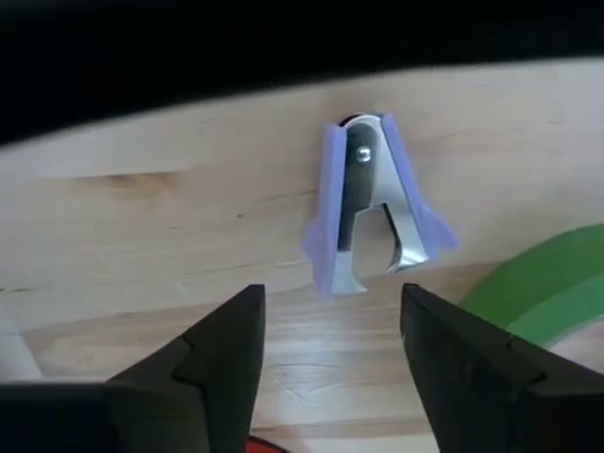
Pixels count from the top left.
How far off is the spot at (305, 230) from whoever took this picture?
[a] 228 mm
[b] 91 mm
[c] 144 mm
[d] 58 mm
[c] 144 mm
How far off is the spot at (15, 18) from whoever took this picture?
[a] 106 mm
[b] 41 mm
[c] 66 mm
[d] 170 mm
[a] 106 mm
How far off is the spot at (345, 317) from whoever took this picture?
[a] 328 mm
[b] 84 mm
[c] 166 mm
[c] 166 mm
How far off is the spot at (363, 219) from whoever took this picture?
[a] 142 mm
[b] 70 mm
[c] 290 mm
[a] 142 mm
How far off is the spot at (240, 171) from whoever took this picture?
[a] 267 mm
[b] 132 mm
[b] 132 mm
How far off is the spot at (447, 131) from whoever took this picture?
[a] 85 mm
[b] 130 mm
[b] 130 mm
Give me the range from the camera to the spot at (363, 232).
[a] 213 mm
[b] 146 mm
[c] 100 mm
[b] 146 mm
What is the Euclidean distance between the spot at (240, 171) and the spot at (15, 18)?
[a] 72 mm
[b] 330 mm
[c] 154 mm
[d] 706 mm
[a] 72 mm
